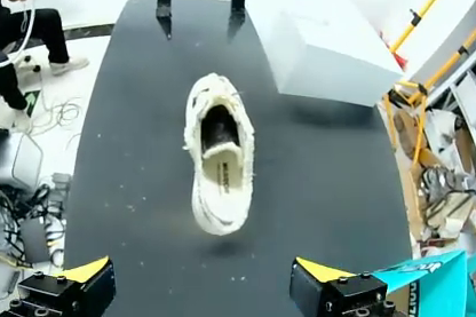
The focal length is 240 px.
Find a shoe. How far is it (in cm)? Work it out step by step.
Location: (220, 131)
Opposite edges: (190, 154), (253, 154)
Apparent size = 253 - 190 = 63 px
Physical size ≈ 7.9 cm
Depth = focal length × physical size / apparent size = 240 × 7.9 / 63 = 30.1 cm
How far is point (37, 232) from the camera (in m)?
0.863
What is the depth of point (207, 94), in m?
0.341
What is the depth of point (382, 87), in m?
0.420
